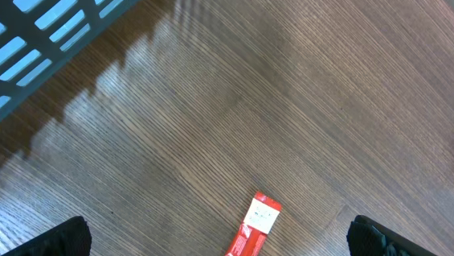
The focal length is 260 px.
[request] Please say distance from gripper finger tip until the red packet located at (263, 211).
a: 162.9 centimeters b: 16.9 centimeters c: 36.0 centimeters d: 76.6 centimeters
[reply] b: 16.9 centimeters
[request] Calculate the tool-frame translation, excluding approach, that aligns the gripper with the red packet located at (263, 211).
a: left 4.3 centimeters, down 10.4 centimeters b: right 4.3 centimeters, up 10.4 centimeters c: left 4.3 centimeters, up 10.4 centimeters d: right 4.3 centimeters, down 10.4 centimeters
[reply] d: right 4.3 centimeters, down 10.4 centimeters
